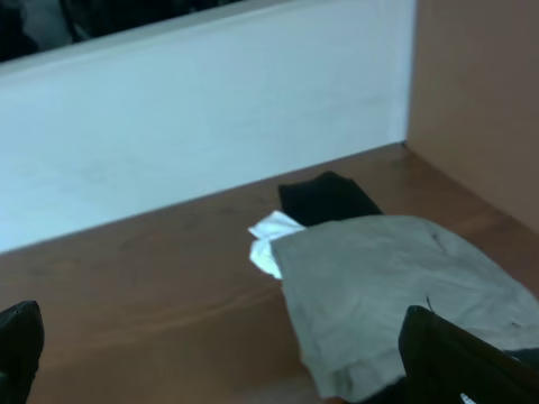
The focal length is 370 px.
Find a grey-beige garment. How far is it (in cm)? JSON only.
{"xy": [365, 265], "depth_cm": 50.8}
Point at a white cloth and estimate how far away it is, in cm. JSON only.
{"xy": [275, 226], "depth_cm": 71.0}
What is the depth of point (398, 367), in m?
0.390
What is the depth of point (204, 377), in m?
0.496
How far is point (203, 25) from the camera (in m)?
0.679
